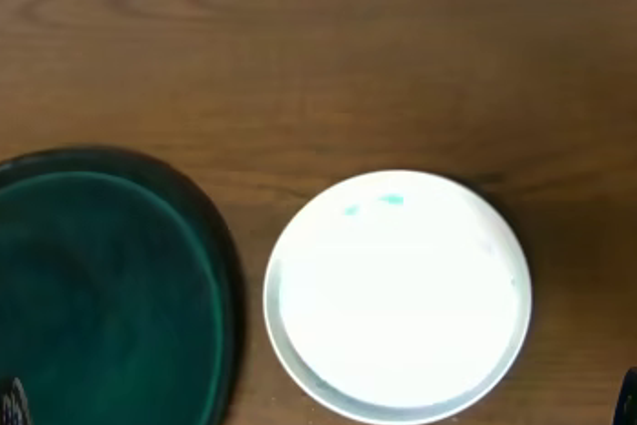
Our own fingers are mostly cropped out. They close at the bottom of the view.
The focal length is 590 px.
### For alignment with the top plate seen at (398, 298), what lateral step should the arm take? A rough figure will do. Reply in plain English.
The lateral move that lines the hand up with the top plate seen at (398, 298) is 6 centimeters right.

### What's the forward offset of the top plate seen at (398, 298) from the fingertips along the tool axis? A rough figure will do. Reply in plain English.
The approach-axis offset between the TCP and the top plate seen at (398, 298) is 29 centimeters.

